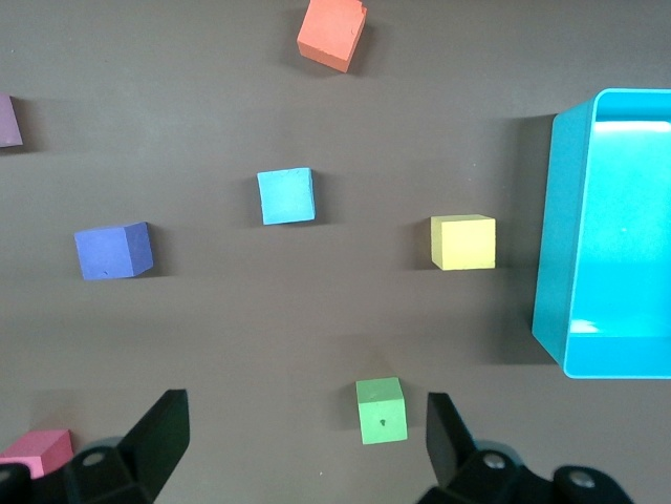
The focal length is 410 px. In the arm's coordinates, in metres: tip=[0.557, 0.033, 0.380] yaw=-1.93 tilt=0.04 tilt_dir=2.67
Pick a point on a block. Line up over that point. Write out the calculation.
Block: at (329, 34)
Spot straight below the gripper: (328, 251)
Error right in the picture ≈ 0.007 m
Error up in the picture ≈ 0.252 m
Picture right, in the arm's axes = (cos(yaw), sin(yaw)) = (cos(-1.93), sin(-1.93)) = (-0.352, -0.936)
Picture up, in the arm's axes = (-sin(yaw), cos(yaw)) = (0.936, -0.352)
Move = error right · picture right + error up · picture up = 0.007 · (-0.352, -0.936) + 0.252 · (0.936, -0.352) = (0.233, -0.095) m
Goal = tip + move = (0.557, 0.033) + (0.233, -0.095) = (0.790, -0.062) m
Length of the move = √(0.233² + (-0.095)²) = 0.252 m
Lined up already (within 0.02 m)? 0.252 ≥ 0.02, so no
